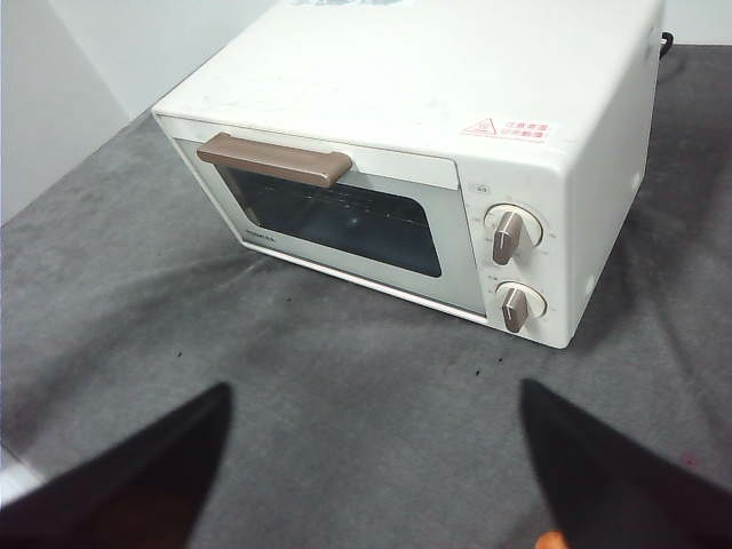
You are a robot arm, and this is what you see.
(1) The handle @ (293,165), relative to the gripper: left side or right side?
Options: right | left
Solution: left
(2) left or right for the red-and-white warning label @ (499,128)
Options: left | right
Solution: right
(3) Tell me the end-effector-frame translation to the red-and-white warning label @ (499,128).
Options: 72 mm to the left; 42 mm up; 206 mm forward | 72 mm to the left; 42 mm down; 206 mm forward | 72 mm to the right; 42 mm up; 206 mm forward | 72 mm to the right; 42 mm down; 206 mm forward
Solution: 72 mm to the right; 42 mm up; 206 mm forward
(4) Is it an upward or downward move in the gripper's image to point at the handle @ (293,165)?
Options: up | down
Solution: up
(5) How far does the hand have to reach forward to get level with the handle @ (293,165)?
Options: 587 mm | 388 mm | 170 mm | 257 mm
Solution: 257 mm
